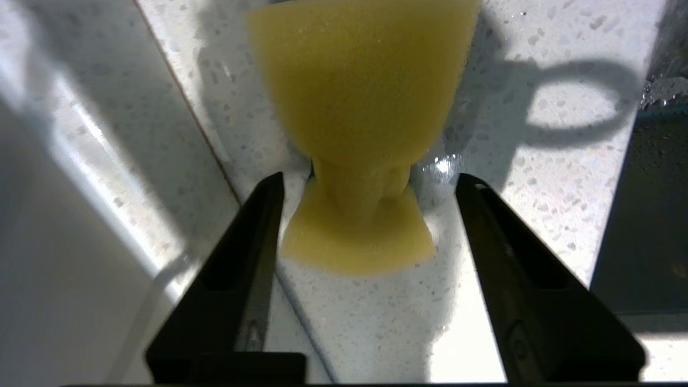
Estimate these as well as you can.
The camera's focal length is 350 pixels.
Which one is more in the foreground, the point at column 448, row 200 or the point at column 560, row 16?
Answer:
The point at column 560, row 16
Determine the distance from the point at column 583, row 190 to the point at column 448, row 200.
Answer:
5.1 centimetres
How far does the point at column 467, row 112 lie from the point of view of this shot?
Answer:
12.1 centimetres
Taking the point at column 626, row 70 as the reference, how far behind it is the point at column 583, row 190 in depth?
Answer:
2.7 centimetres
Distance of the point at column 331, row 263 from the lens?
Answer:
12.3 centimetres
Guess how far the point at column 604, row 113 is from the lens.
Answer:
11.7 centimetres
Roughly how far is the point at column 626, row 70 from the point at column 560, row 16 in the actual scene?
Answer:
2.9 centimetres
